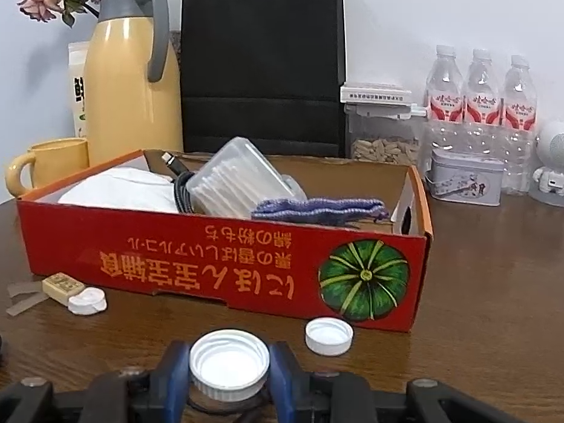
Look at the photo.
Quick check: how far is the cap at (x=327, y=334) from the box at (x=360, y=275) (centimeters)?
Approx. 4.4 cm
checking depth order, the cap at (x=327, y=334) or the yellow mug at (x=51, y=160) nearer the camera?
The cap
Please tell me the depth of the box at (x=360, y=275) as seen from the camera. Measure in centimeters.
Approx. 28.0 cm
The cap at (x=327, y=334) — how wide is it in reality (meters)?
Approx. 0.030 m
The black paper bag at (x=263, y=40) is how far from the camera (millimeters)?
Approx. 605 mm
